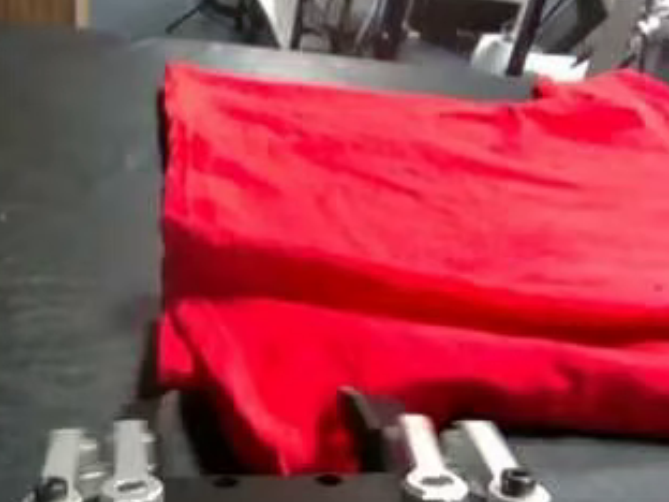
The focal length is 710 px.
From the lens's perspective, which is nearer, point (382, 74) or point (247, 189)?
point (247, 189)

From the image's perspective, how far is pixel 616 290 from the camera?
335mm

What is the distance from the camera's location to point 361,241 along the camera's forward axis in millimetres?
343

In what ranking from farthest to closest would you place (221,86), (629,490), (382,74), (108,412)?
(382,74), (221,86), (629,490), (108,412)

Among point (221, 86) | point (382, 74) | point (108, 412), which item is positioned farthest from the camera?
point (382, 74)

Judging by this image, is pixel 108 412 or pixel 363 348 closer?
pixel 108 412

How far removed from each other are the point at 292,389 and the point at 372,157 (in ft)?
0.684

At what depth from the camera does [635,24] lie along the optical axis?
5.816 ft

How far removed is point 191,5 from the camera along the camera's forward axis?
11.936 ft

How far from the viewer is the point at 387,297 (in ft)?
0.938

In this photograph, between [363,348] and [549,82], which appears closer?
[363,348]

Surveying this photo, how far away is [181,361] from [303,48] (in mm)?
3208

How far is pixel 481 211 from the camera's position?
0.400 m

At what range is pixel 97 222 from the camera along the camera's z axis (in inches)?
12.66

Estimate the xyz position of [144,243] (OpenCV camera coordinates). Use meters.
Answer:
(-0.087, -0.003, 0.315)

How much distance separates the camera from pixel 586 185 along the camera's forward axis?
1.507ft

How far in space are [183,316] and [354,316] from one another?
6.6cm

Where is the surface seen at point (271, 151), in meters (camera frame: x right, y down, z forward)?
(-0.037, -0.057, 0.401)

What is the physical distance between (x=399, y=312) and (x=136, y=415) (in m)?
0.112

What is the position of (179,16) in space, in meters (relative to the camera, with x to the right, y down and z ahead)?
(-0.786, -1.178, 3.450)

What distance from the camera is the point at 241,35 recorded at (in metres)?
3.289

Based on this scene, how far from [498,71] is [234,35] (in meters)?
1.207

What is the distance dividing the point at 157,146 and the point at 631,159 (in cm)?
32.4
